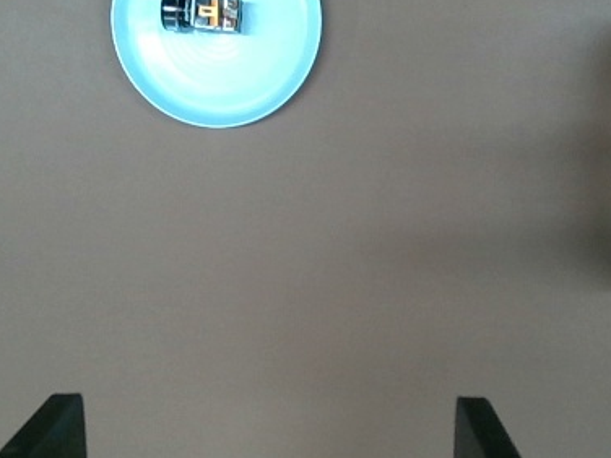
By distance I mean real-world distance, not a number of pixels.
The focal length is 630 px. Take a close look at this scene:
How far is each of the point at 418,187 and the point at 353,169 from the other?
0.063 m

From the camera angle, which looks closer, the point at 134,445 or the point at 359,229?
the point at 359,229

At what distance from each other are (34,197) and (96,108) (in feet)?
0.347

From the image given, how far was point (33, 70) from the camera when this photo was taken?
572mm

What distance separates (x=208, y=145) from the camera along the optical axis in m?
0.585

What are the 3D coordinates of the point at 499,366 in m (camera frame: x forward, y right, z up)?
(0.628, 0.192, -0.135)

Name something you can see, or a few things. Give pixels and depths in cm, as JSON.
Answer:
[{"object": "light blue plate", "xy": [264, 73], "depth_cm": 56.5}, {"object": "orange switch", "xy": [203, 10], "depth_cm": 52.3}]

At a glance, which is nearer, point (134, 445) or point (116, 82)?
point (116, 82)

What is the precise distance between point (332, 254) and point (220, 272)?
10.9 centimetres

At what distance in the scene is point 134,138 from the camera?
0.585 m

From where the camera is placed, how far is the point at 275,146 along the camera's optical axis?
1.917ft

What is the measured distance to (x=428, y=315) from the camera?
2.026 feet

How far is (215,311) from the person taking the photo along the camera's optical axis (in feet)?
2.034

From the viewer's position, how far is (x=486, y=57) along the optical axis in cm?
56.3

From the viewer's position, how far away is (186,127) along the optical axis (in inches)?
22.91

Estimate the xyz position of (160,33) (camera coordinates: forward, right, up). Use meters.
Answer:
(0.557, -0.131, 0.176)

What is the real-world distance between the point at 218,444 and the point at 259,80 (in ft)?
1.201

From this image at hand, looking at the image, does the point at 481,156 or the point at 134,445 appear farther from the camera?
the point at 134,445
